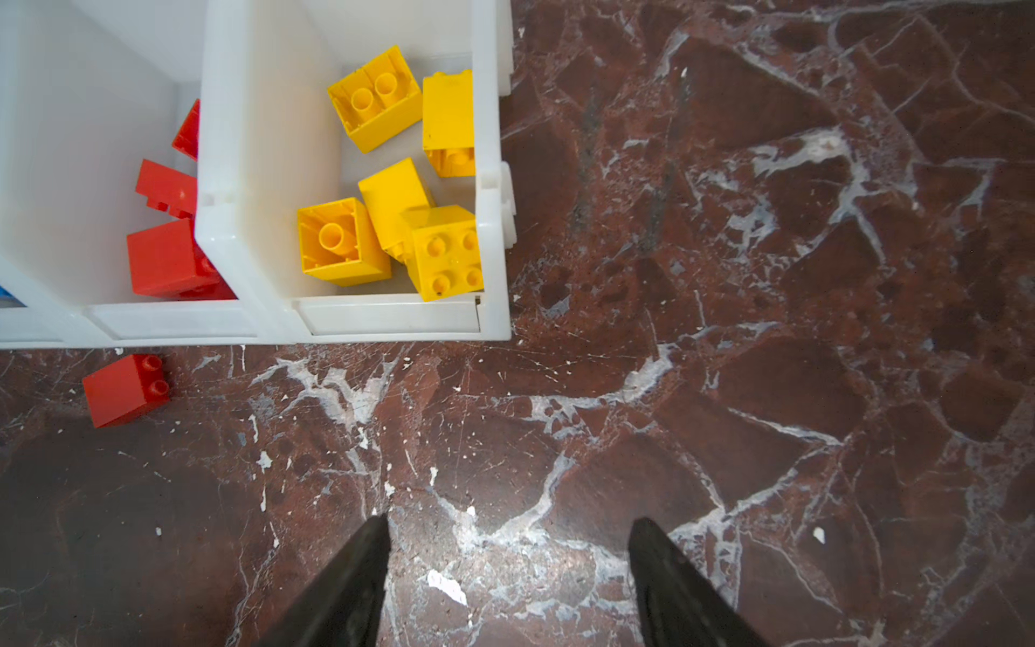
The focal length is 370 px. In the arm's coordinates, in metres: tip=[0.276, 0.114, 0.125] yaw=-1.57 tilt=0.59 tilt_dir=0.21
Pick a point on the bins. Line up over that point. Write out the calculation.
Bins: at (387, 319)
Where the gripper would land: (529, 440)
Offset right in the picture: about -0.068 m
Offset up in the picture: about 0.061 m
Picture right, in the arm's axes = (cos(yaw), sin(yaw)) = (cos(-1.57), sin(-1.57)) = (0.001, -1.000)
Picture up, in the arm's axes = (-sin(yaw), cos(yaw)) = (1.000, 0.001)
Move = offset right * picture right + offset up * picture up = -0.068 * (0.001, -1.000) + 0.061 * (1.000, 0.001) = (0.061, 0.068) m
Target = tip + move = (0.276, 0.114) + (0.061, 0.068) = (0.337, 0.182) m
Distance to move = sqrt(0.061^2 + 0.068^2) = 0.091 m
Lined up to begin with (within 0.02 m)? 0.091 >= 0.02, so no
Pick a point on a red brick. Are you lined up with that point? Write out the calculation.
Red brick: at (125, 390)
Where the gripper would land: (529, 440)
Offset right in the picture: about -0.248 m
Offset up in the picture: about 0.026 m
Picture right, in the arm's axes = (cos(yaw), sin(yaw)) = (cos(-1.57), sin(-1.57)) = (0.001, -1.000)
Picture up, in the arm's axes = (-sin(yaw), cos(yaw)) = (1.000, 0.001)
Move = offset right * picture right + offset up * picture up = -0.248 * (0.001, -1.000) + 0.026 * (1.000, 0.001) = (0.026, 0.248) m
Target = tip + move = (0.276, 0.114) + (0.026, 0.248) = (0.302, 0.362) m
Distance to move = sqrt(0.026^2 + 0.248^2) = 0.249 m
Lined up (within 0.02 m)? 0.249 >= 0.02, so no
